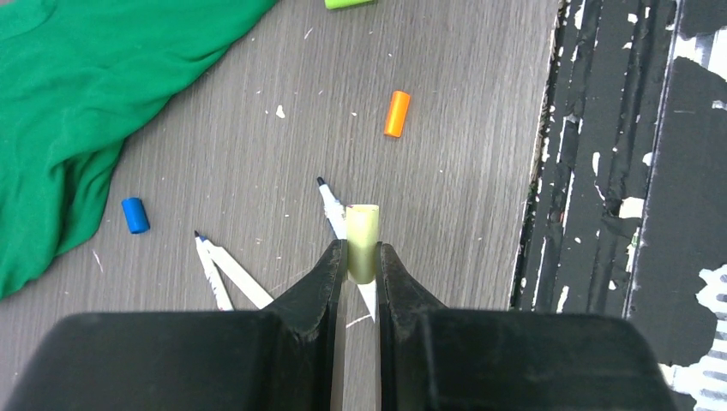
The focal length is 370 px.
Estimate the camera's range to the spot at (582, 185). approximately 22.9 cm
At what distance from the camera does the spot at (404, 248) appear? approximately 26.5 cm
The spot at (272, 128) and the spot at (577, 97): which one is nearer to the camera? the spot at (577, 97)
